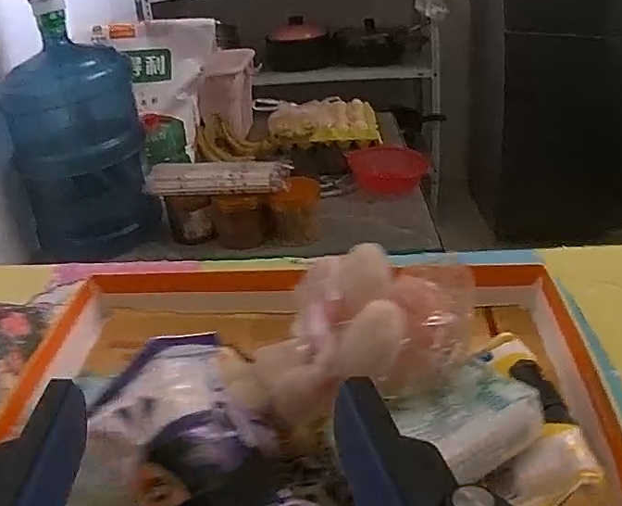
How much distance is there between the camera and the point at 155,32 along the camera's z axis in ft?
4.058

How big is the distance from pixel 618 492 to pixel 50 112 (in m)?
0.969

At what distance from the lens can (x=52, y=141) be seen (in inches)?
36.22

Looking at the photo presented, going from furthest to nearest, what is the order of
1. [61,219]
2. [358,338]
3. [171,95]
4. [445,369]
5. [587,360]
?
[171,95] → [61,219] → [587,360] → [445,369] → [358,338]

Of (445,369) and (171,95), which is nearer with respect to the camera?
(445,369)

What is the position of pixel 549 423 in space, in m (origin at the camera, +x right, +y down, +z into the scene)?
(0.104, 0.071, 0.220)

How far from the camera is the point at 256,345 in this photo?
33.9 centimetres

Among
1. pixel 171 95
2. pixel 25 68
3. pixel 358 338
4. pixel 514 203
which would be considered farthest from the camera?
pixel 514 203

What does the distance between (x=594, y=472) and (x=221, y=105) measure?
134.3 cm

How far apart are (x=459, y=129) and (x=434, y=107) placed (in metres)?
0.371

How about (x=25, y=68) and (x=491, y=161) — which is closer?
(x=25, y=68)

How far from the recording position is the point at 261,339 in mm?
342

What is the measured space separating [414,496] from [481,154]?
2.152 metres

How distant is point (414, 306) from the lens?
22.0 cm

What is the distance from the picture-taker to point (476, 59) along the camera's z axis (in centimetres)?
202.2

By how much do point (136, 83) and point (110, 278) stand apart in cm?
104.5

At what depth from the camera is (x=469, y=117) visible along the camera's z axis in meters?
2.210

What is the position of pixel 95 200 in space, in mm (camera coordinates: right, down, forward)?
(-403, -99, 1012)

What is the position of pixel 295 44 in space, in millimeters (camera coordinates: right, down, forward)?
(-38, -736, 1920)

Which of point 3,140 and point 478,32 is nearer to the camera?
point 3,140

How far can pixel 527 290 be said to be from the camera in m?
0.347

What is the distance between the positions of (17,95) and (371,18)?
1421mm

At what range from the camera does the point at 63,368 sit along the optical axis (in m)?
0.310
